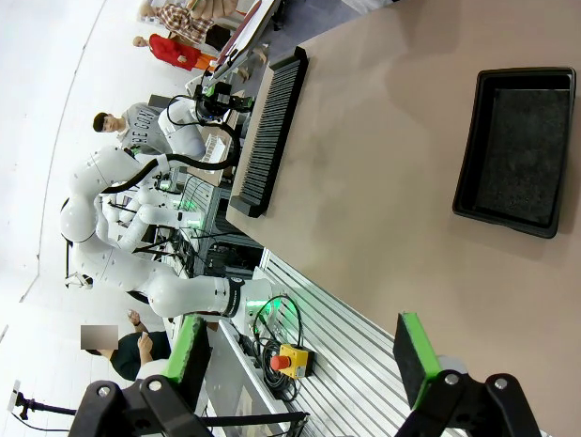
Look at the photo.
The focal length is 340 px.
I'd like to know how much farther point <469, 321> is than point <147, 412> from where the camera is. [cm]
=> 24.8
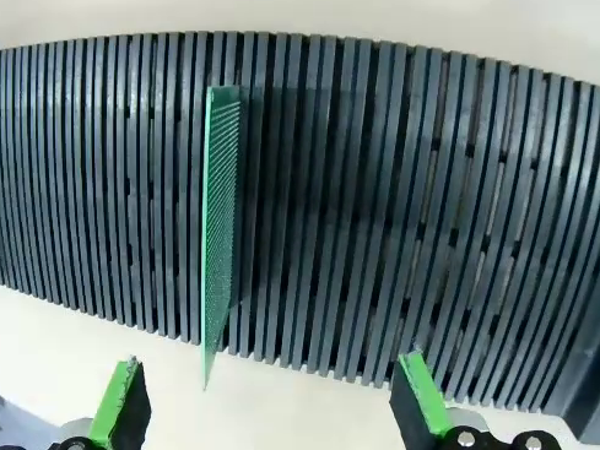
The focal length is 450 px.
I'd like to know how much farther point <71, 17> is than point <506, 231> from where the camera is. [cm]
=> 4.0
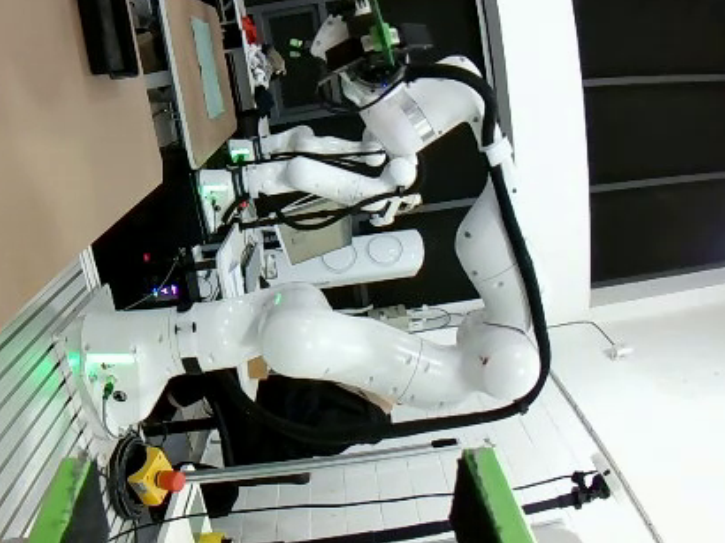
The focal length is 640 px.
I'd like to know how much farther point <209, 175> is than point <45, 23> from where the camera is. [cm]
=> 142.3
